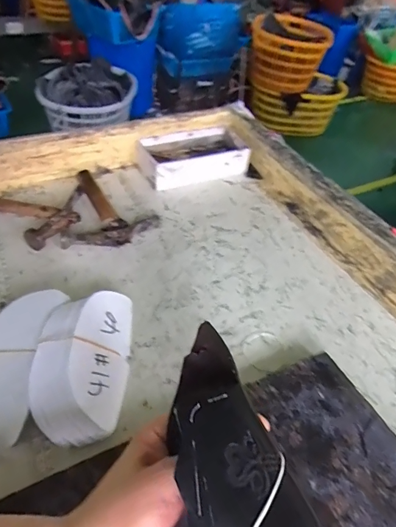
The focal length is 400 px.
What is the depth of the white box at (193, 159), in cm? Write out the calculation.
Edge pixels: (139, 168), (250, 149)
True span ≈ 20.9 cm
Span in the image = √((250 - 139)² + (168 - 149)²) = 113 px
Depth = focal length × true span / span in the image = 400 × 20.9 / 113 = 74.0 cm
